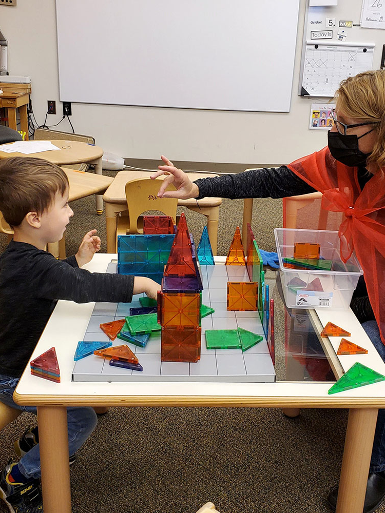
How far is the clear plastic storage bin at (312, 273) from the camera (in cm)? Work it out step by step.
Endpoints: (278, 271), (362, 271)
Actual size ≈ 21.2 cm
Size in pixels = 362 - 278 = 84 px
Focal length ≈ 520 px
Depth = focal length · actual size / size in pixels = 520 · 21.2 / 84 = 131.2 cm
